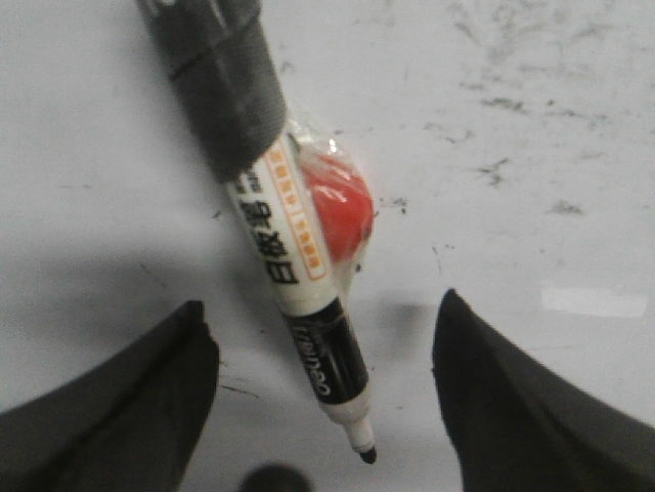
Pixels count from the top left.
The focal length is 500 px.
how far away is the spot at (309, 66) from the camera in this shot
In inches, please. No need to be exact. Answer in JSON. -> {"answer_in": 4}
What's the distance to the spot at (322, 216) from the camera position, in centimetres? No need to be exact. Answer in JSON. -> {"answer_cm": 11}
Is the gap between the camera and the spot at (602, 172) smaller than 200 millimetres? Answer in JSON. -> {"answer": true}
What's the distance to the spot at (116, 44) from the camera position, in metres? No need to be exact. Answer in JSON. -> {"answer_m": 0.11}
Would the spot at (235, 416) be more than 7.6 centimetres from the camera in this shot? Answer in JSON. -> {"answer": true}
